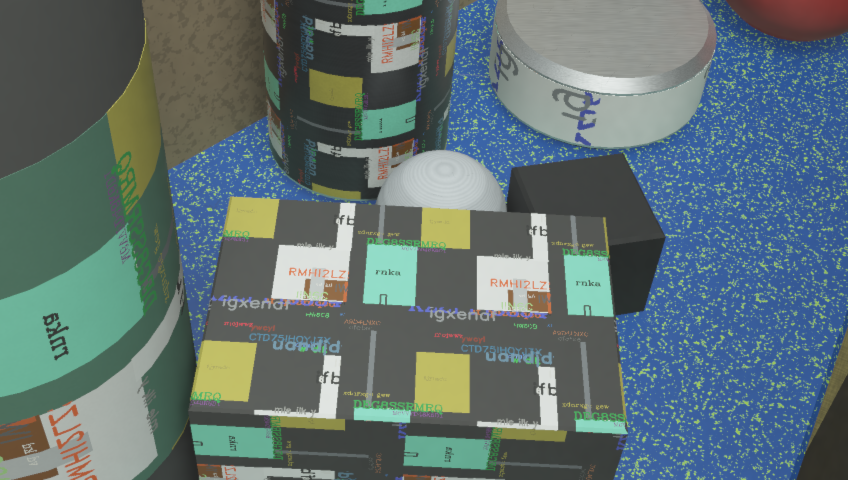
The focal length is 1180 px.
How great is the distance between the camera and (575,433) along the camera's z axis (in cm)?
29.0

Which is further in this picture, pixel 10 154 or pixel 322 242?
pixel 322 242

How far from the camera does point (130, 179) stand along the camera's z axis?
0.775 feet

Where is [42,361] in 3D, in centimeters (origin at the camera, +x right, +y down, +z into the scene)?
(-7.9, 2.5, 24.3)

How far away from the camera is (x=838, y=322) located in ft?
1.302

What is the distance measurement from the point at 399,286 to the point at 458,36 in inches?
7.91

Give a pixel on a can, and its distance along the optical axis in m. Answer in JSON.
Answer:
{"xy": [602, 67], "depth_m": 0.427}

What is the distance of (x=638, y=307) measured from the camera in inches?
15.42

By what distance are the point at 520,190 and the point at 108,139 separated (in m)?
0.180

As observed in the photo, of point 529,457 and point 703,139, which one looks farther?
point 703,139

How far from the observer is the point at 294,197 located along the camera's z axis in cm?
42.3

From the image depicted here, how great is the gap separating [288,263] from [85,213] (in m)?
0.099

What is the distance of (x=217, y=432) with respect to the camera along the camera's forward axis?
29.4 cm

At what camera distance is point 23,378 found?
24.4 cm

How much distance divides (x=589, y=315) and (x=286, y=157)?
5.81 inches

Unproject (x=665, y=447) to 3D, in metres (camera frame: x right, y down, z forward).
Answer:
(0.074, 0.063, 0.359)

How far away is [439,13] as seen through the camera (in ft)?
1.223

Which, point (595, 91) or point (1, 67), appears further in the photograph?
point (595, 91)
